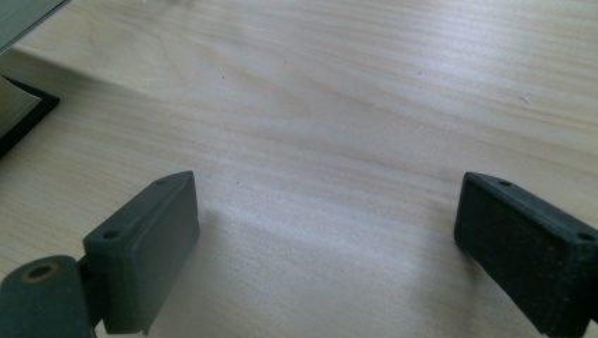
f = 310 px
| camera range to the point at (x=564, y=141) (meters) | 0.12 |
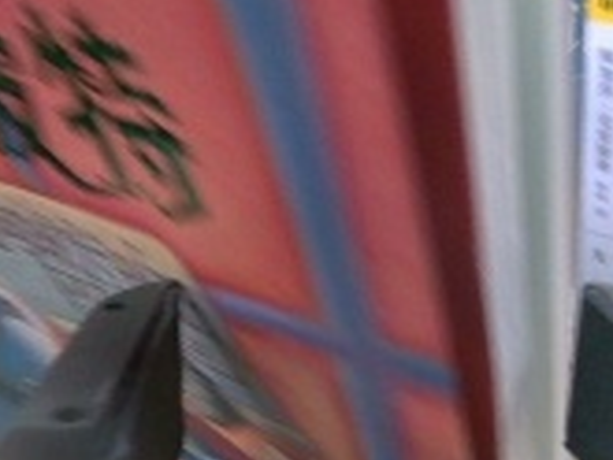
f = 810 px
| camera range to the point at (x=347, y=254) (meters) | 0.10 |
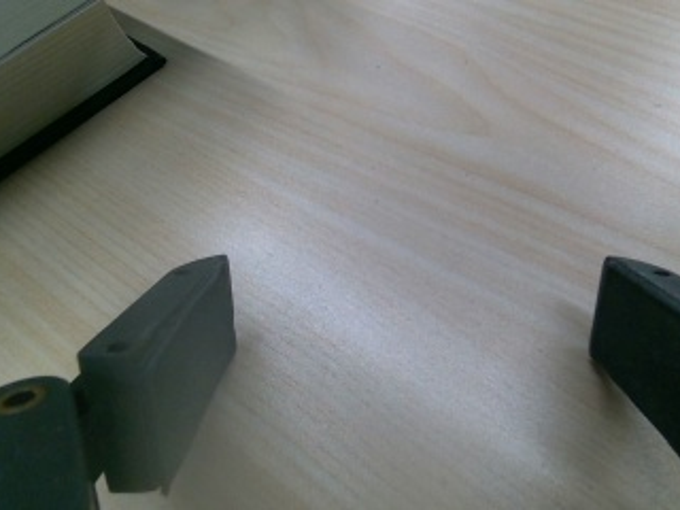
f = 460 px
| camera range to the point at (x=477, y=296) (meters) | 0.11 |
